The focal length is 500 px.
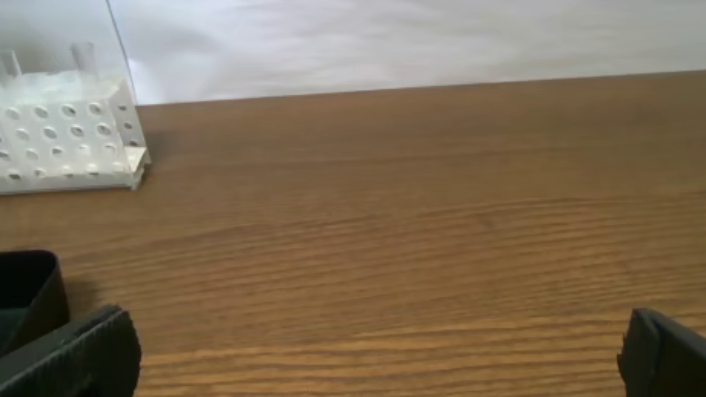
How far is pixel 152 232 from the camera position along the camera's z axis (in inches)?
16.22

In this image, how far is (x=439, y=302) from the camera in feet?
1.084

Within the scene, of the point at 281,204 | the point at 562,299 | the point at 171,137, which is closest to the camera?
the point at 562,299

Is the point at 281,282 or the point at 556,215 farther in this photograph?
the point at 556,215

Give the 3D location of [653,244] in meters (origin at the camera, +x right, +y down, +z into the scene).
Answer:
(0.226, 0.035, 0.364)

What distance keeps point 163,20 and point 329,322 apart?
1.380 ft

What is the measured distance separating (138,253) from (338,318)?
16.9 centimetres

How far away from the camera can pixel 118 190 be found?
0.465 m

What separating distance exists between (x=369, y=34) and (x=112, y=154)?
12.24 inches

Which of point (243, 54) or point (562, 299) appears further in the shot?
point (243, 54)

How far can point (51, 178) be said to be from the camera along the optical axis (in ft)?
1.508

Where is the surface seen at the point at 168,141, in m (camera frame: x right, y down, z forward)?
(-0.194, -0.060, 0.538)

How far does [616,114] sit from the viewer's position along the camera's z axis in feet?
1.787

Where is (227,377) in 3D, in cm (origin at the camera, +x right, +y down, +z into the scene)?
(-7.1, 10.2, 29.2)

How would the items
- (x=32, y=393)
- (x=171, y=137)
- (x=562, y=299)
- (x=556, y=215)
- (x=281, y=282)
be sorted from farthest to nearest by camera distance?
(x=171, y=137), (x=556, y=215), (x=281, y=282), (x=562, y=299), (x=32, y=393)

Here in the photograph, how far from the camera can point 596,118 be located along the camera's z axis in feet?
1.759

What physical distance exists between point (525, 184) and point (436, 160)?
87 millimetres

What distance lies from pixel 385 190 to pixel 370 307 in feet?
0.450

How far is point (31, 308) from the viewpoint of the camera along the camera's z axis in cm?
28.4

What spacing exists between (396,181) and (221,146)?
0.192 meters

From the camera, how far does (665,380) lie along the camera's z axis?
0.078 m

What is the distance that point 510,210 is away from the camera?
0.409 m

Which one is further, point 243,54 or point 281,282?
point 243,54
